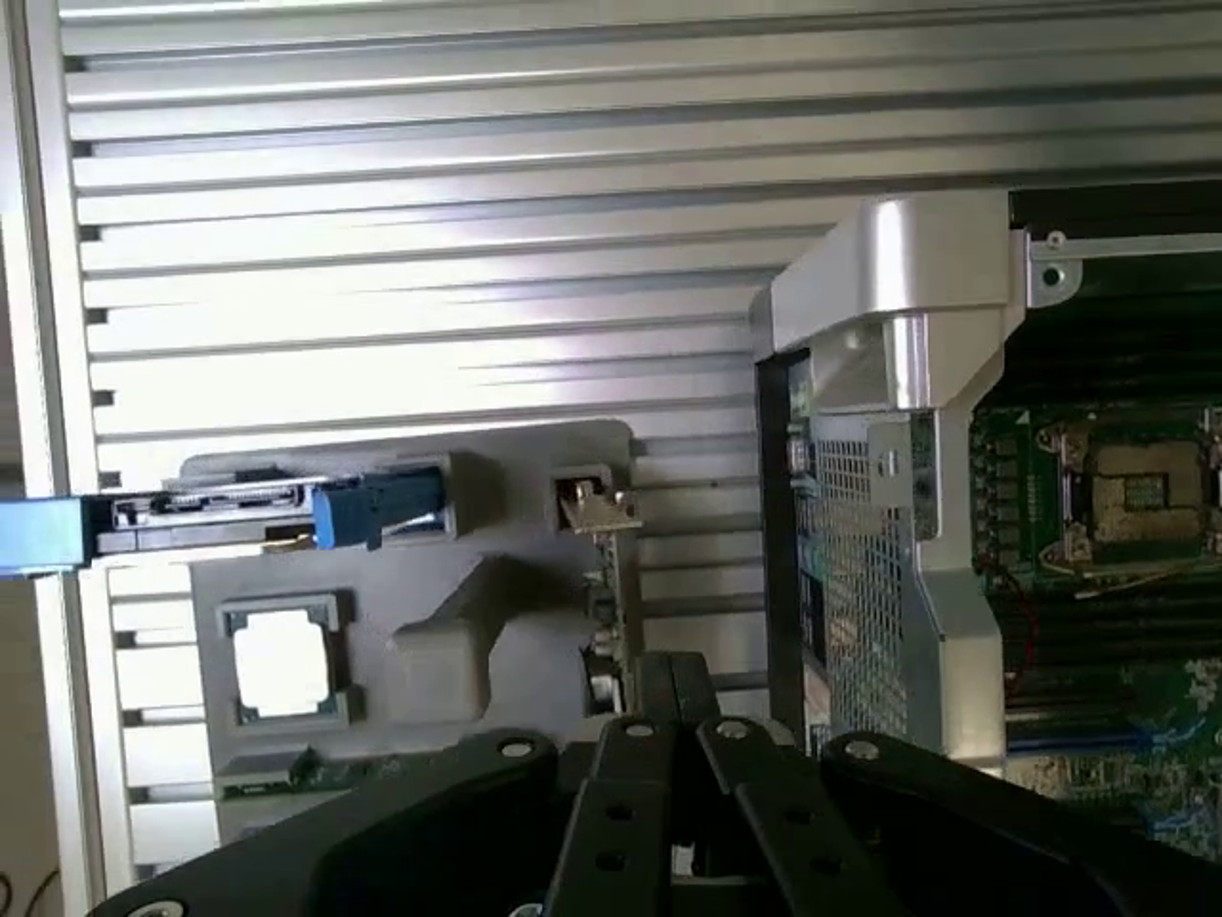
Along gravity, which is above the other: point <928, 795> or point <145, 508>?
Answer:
point <928, 795>
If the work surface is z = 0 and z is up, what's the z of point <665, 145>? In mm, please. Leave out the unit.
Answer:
0
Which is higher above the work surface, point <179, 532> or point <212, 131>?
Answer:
point <179, 532>
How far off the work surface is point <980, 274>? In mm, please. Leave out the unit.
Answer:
165
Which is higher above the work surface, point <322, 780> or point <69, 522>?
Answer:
point <69, 522>
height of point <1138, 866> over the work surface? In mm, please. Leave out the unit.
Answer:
287
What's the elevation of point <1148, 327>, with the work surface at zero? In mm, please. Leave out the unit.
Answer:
15
